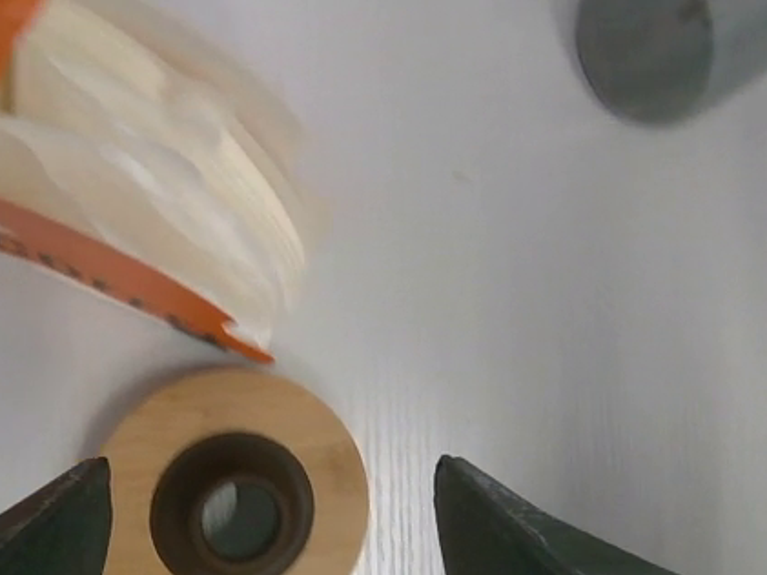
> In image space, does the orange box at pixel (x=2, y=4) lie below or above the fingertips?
above
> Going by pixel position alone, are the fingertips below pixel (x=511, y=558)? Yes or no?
no
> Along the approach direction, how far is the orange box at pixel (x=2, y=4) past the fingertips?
~0.091m
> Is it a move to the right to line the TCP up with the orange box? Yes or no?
no
